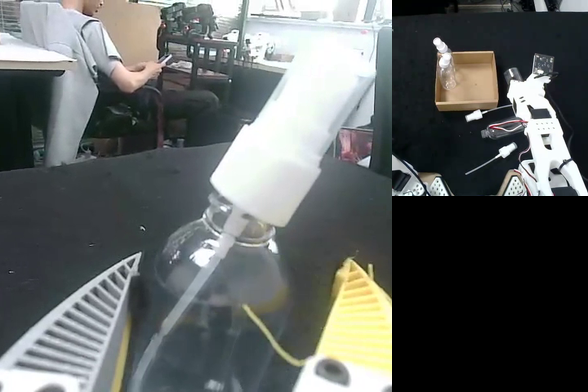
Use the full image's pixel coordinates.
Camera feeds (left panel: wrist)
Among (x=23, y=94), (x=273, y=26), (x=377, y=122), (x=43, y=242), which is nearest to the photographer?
(x=43, y=242)

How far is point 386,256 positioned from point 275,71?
1.561 meters

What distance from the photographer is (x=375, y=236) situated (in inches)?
13.08

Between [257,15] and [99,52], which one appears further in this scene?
[257,15]

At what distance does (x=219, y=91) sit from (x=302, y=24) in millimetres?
778

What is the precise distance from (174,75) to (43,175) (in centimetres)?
154.3

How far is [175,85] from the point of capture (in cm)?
172.1

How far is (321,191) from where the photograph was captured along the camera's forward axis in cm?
40.8

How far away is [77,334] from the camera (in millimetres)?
89

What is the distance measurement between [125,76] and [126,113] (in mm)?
196

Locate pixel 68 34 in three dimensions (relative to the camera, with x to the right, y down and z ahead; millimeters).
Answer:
(-443, -558, 1271)

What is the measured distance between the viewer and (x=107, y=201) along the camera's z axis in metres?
0.324

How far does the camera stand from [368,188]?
43.2 cm

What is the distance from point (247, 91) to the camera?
1865 millimetres

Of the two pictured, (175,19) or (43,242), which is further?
(175,19)

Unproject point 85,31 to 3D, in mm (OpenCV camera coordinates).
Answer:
(-388, -582, 1299)

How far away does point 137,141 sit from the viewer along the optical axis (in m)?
1.647

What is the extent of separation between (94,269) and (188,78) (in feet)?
5.556

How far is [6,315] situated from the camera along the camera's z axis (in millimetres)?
198

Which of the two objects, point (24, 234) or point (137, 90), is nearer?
point (24, 234)

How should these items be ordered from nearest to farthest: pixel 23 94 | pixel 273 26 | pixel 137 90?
pixel 23 94
pixel 137 90
pixel 273 26

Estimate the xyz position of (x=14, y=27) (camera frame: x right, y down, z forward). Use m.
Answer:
(-0.821, -0.762, 1.650)

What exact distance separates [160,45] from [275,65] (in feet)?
1.848
